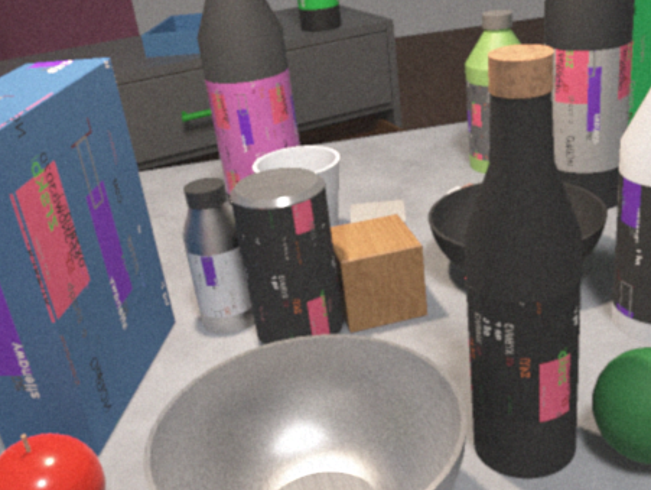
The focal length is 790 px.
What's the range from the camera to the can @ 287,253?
That's 541mm.
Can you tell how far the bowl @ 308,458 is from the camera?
Somewhere near 467mm.
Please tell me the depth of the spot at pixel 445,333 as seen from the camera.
The spot at pixel 445,333 sits about 579mm away.
